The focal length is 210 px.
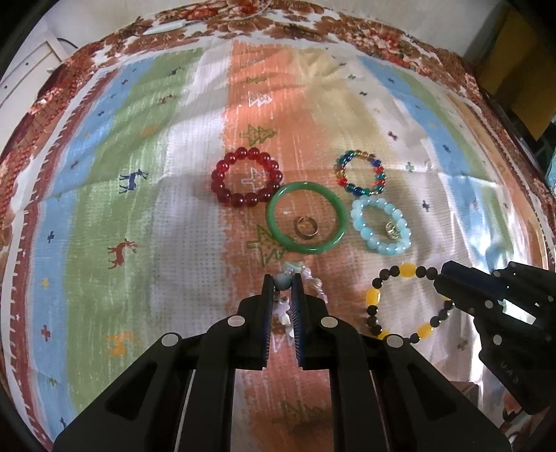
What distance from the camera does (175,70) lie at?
278 mm

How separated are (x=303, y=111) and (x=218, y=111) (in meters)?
0.11

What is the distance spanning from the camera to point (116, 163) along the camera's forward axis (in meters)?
0.19

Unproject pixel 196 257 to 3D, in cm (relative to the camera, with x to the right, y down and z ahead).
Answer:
(-7.0, 2.3, 16.4)

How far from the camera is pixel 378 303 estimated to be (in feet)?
0.55

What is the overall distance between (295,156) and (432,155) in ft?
0.73

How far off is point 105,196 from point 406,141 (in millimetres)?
398

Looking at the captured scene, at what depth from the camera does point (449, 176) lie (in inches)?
9.76

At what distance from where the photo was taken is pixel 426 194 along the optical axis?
0.23m

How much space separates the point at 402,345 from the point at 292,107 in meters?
0.29

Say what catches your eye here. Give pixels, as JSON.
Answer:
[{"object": "yellow-and-dark bead bracelet", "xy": [403, 306]}, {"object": "green bangle", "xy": [305, 217]}]

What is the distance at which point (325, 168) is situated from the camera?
22.0 cm

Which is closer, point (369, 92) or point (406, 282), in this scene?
point (406, 282)

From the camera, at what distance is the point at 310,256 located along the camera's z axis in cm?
18.0

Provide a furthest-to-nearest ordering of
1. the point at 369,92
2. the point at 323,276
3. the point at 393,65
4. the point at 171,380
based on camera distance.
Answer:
the point at 393,65 > the point at 369,92 > the point at 323,276 > the point at 171,380

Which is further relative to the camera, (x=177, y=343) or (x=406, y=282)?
(x=406, y=282)

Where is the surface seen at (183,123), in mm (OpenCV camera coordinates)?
(-121, -130, 220)

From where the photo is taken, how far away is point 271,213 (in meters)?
0.19
